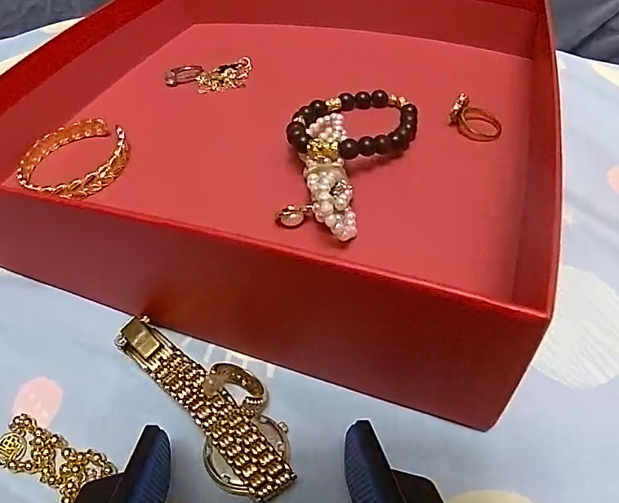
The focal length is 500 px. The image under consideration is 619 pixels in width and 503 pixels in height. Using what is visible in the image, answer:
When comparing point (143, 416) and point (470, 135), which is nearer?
point (143, 416)

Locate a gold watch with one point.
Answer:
(231, 420)

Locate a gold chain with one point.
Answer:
[51,458]

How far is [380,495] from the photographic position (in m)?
0.087

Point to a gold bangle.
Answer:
[76, 164]

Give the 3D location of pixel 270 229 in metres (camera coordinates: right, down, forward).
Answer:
(-0.014, -0.008, 0.179)

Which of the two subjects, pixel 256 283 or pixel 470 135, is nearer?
pixel 256 283

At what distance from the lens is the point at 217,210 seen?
188 mm

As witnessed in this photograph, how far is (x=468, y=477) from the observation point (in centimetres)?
11.5

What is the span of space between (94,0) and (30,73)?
0.735 m

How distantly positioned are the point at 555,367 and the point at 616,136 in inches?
5.92

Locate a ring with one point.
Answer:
(179,76)

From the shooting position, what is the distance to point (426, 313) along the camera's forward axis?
0.096 metres

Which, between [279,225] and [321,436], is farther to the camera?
[279,225]

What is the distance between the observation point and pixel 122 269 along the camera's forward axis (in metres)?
0.135

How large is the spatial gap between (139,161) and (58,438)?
0.435 feet

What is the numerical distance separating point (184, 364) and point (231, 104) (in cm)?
15.0

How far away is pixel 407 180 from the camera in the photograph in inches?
7.57

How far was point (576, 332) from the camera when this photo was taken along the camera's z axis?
14.3 centimetres

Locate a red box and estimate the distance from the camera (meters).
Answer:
[223, 281], 0.118 meters

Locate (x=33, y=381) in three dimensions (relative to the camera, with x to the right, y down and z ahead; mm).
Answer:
(-88, 41, 140)

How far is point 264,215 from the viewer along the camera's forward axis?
0.602 feet
